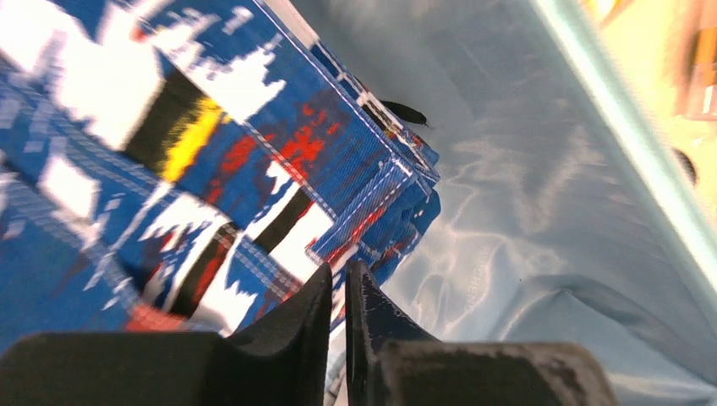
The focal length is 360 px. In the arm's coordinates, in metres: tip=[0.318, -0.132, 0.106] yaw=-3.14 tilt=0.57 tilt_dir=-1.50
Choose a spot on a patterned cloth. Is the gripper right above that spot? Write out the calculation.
Patterned cloth: pixel (211, 169)
Going straight down, the gripper lands at: (346, 256)
Error right in the picture ~ -0.057 m
Error up in the picture ~ 0.036 m
Picture right, in the arm's axes = (cos(yaw), sin(yaw)) = (cos(-3.14), sin(-3.14)) = (-1.000, -0.002)
Picture up, in the arm's axes = (-sin(yaw), cos(yaw)) = (0.002, -1.000)
Move = error right * picture right + error up * picture up = -0.057 * (-1.000, -0.002) + 0.036 * (0.002, -1.000) = (0.057, -0.036) m
Goal = tip + move = (0.318, -0.132) + (0.057, -0.036) = (0.375, -0.168) m
Distance to move = sqrt(0.057**2 + (-0.036)**2) = 0.067 m
Lined up (within 0.02 m)? 0.067 >= 0.02, so no
